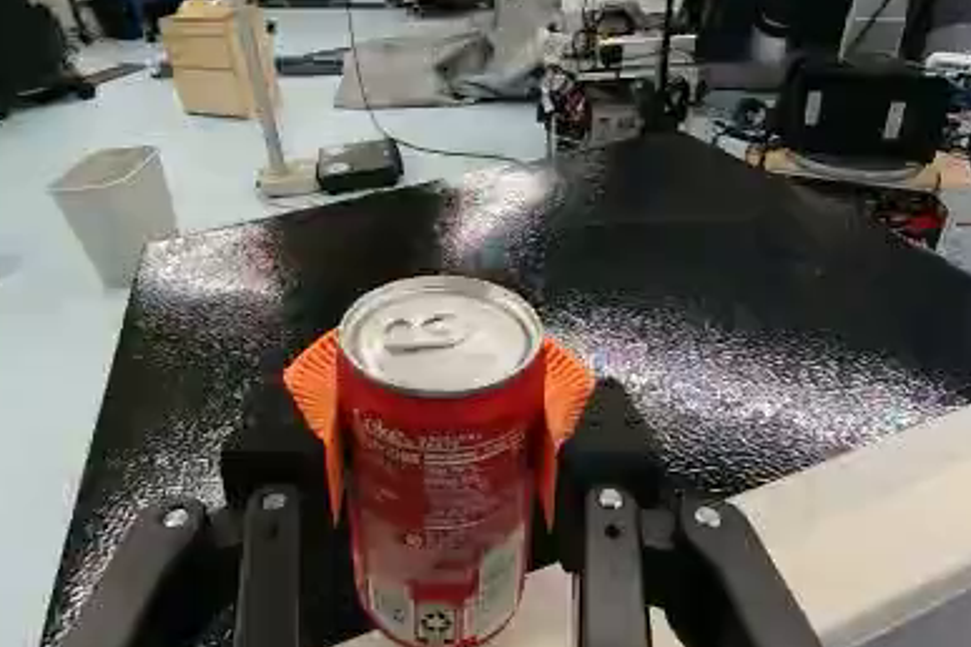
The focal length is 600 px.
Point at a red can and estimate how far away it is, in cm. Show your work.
Position in the image: (427, 580)
Edges: (352, 463), (530, 463)
Apparent size = 530 - 352 = 178 px
Real size ≈ 4.7 cm
Depth = focal length · real size / apparent size = 600 · 4.7 / 178 = 15.8 cm
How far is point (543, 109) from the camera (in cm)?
220.2
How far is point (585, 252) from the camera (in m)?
0.39
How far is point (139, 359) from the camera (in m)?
0.34
